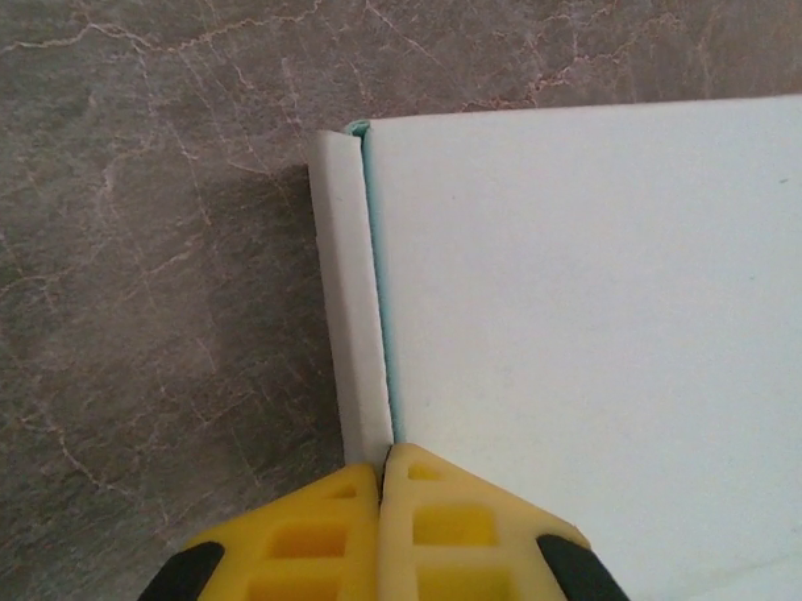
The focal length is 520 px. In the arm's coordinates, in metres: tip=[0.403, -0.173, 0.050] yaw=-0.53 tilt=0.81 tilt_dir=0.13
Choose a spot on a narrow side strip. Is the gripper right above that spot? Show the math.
Narrow side strip: pixel (349, 324)
Spot straight below the gripper: (284, 435)
Error right in the picture ~ 0.008 m
Error up in the picture ~ 0.027 m
Picture right, in the arm's axes = (cos(yaw), sin(yaw)) = (cos(-0.53), sin(-0.53)) = (0.863, -0.506)
Picture up, in the arm's axes = (-sin(yaw), cos(yaw)) = (0.506, 0.863)
Move = error right * picture right + error up * picture up = 0.008 * (0.863, -0.506) + 0.027 * (0.506, 0.863) = (0.021, 0.019) m
New position = tip + move = (0.403, -0.173) + (0.021, 0.019) = (0.424, -0.154) m
Length of the move = sqrt(0.021**2 + 0.019**2) = 0.028 m
Lined up (within 0.02 m)? 0.028 >= 0.02, so no
